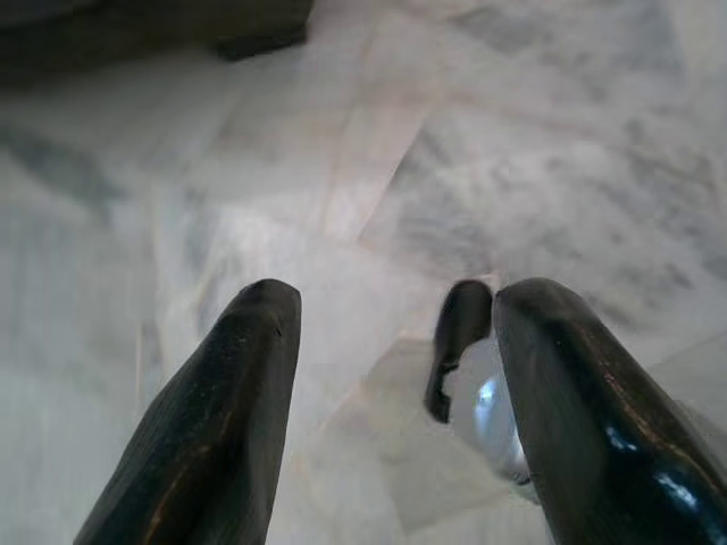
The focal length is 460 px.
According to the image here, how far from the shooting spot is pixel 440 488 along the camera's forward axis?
0.602 meters

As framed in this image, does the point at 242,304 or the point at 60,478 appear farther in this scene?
the point at 60,478

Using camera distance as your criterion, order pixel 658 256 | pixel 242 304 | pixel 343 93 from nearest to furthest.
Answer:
pixel 242 304 → pixel 658 256 → pixel 343 93

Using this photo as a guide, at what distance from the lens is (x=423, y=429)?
1.996 ft

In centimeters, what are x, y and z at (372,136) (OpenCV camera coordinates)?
(0.8, -18.8, 65.6)

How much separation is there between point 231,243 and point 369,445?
1.113 feet

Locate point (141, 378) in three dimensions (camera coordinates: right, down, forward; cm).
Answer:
(-31.9, 15.6, 65.2)

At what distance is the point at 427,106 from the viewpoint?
650 millimetres

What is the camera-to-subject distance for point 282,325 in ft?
0.263

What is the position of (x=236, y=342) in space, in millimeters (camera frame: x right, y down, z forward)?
(-20, 11, 70)

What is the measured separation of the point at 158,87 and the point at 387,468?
74.2cm

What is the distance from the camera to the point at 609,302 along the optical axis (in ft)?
1.985

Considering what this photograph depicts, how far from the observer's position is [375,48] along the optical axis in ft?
2.232

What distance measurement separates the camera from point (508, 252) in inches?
24.47

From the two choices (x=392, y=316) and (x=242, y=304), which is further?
(x=392, y=316)

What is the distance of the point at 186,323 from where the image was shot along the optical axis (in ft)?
2.133

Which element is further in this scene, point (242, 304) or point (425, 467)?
point (425, 467)

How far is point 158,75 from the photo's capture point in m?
0.832

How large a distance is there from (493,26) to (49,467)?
0.897 meters

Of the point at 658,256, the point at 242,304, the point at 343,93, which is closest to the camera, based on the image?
the point at 242,304

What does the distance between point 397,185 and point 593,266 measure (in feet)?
0.933

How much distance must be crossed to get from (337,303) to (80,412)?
405 mm

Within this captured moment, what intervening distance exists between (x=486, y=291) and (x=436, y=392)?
126 mm
